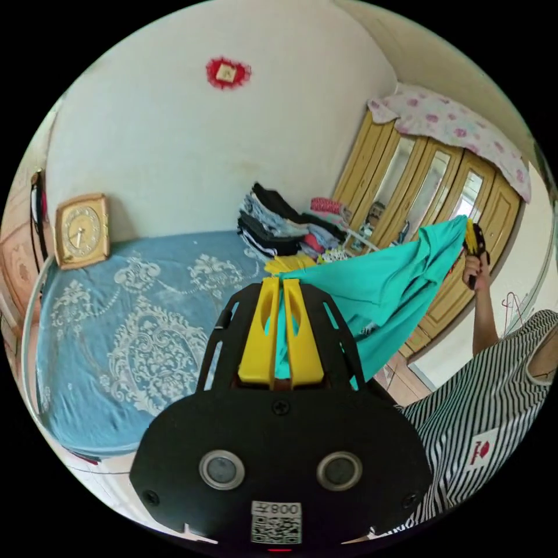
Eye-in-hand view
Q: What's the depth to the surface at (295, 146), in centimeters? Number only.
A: 95.4
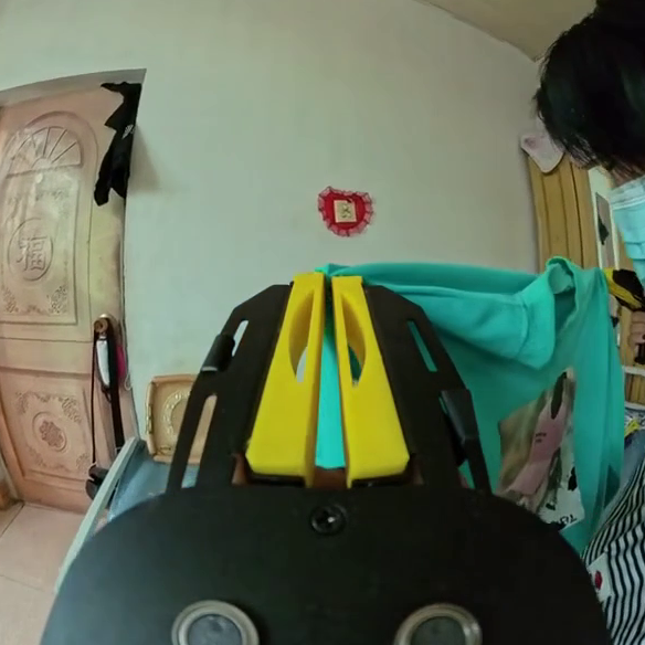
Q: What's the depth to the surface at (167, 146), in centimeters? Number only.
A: 118.0
